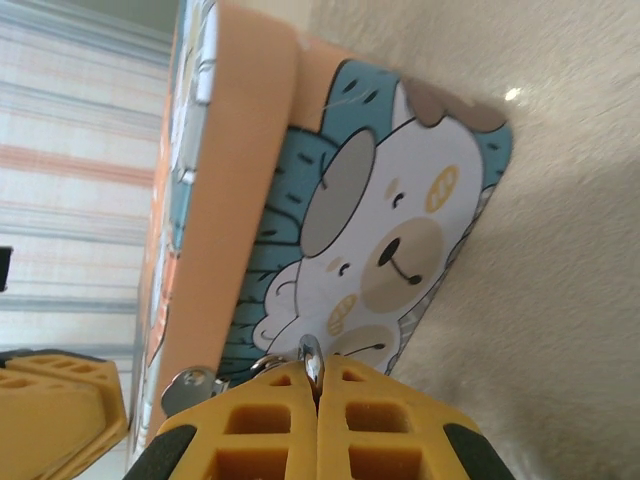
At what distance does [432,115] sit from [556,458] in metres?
0.07

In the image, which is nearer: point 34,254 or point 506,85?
point 506,85

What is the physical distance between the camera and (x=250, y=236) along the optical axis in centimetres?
7.2

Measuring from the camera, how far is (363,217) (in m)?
0.08

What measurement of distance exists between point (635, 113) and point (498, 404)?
0.07 metres

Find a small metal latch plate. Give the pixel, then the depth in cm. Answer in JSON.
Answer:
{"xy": [190, 382], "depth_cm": 8.9}

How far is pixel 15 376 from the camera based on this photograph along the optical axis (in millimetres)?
155

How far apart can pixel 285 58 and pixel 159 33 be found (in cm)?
80.3

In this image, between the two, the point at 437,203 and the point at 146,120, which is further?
the point at 146,120

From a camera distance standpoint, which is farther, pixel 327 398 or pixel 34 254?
pixel 34 254

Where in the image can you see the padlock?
(266, 363)

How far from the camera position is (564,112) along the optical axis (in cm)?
8.4

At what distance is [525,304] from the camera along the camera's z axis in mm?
87

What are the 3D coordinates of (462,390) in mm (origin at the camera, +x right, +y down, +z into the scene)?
(37, 39, 101)

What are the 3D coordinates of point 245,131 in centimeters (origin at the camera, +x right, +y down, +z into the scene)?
(-1.1, -1.7, 6.2)

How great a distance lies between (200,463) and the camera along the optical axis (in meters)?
0.06

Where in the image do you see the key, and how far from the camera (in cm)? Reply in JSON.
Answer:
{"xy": [313, 352], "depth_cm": 9.0}

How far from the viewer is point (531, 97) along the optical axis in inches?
3.60

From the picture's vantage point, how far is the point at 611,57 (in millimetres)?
76

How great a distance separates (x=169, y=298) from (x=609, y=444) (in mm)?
85
